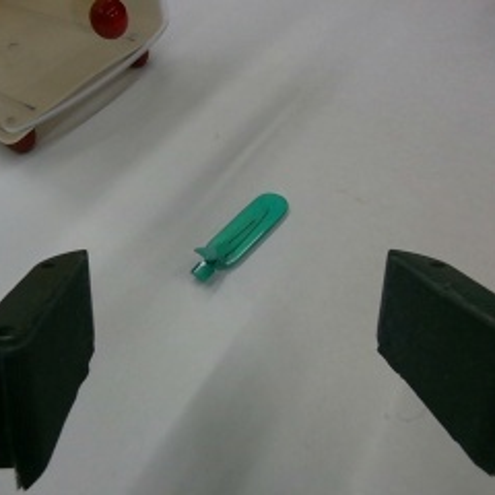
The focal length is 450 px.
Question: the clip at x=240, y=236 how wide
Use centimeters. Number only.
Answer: 1.6

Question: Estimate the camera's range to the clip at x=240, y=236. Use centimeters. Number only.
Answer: 19.1

